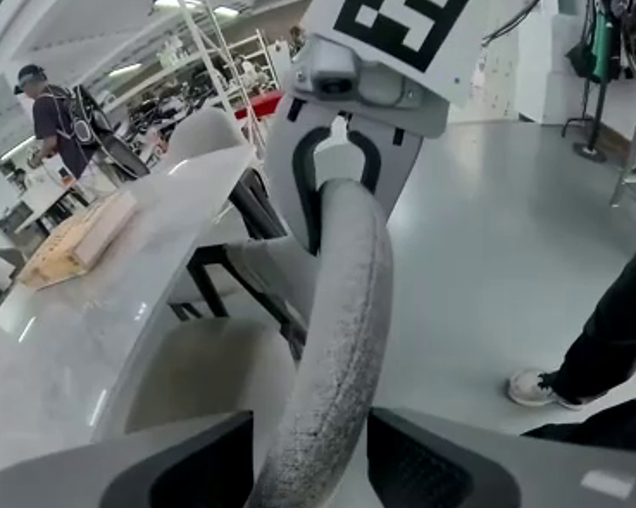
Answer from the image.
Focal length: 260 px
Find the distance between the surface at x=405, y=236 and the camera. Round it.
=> 1.3 metres
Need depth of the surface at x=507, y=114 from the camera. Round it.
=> 2.4 metres
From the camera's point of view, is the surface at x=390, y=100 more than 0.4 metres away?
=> no
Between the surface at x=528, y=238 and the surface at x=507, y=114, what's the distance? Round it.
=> 2.3 metres
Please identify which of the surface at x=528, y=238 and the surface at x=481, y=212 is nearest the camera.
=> the surface at x=528, y=238
